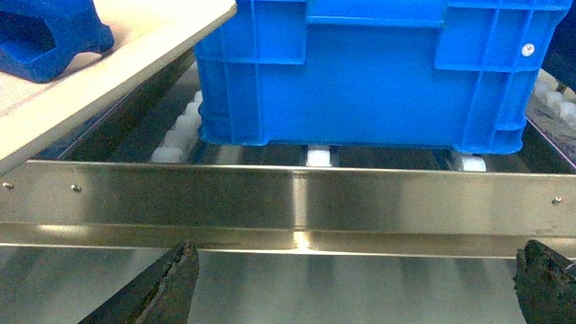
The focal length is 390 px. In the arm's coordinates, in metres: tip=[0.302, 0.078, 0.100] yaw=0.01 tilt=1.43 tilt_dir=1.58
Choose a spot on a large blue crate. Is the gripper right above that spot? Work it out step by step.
Large blue crate: pixel (363, 39)
Where the gripper would land: below the picture
Offset right in the picture ≈ 0.024 m
Offset up in the picture ≈ 0.245 m
Picture right, in the arm's axes = (cos(yaw), sin(yaw)) = (cos(0.01), sin(0.01)) = (1.000, 0.010)
Picture up, in the arm's axes = (-sin(yaw), cos(yaw)) = (-0.010, 1.000)
Move = offset right · picture right + offset up · picture up = 0.024 · (1.000, 0.010) + 0.245 · (-0.010, 1.000) = (0.022, 0.245) m
Target = tip + move = (0.302, 0.078) + (0.022, 0.245) = (0.324, 0.323) m
Distance to move = √(0.022² + 0.245²) = 0.246 m
Lined up (within 0.02 m)? 0.246 ≥ 0.02, so no
